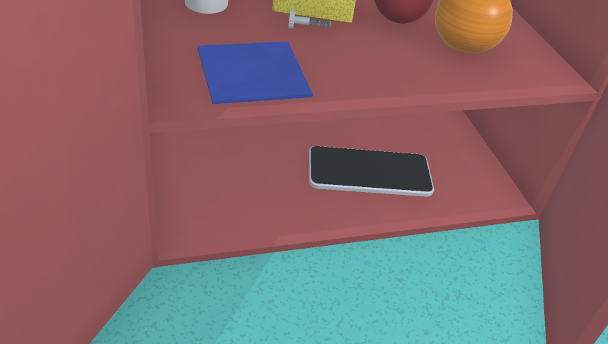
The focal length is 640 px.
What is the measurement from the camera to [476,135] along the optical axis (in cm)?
87.9

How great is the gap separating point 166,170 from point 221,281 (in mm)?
173

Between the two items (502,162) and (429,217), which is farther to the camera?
(502,162)

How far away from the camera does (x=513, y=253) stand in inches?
28.89

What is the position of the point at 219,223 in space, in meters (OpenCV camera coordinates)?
(-0.094, 0.057, 0.706)

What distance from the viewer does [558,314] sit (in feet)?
2.055

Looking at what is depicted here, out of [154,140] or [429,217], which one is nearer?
[429,217]

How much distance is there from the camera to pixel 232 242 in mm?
687

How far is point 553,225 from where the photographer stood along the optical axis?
2.329 feet

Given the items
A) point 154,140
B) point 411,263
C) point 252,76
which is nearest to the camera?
point 252,76

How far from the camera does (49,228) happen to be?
463 mm

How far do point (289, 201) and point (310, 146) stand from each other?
108 millimetres

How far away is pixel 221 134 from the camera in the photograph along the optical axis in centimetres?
82.2

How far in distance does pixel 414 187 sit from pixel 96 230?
394 millimetres

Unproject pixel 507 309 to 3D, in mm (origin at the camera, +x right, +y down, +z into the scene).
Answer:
(215, 146, 672)

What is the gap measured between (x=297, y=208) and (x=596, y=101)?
1.118ft

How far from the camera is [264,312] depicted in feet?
2.086

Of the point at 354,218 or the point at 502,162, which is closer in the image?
the point at 354,218

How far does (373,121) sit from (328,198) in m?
0.173

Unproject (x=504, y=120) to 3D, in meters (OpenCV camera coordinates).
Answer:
(0.259, -0.067, 0.821)

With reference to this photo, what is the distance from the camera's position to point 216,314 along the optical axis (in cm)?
62.8

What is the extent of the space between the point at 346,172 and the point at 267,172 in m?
0.097

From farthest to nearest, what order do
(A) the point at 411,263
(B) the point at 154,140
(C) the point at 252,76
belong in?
(B) the point at 154,140, (A) the point at 411,263, (C) the point at 252,76
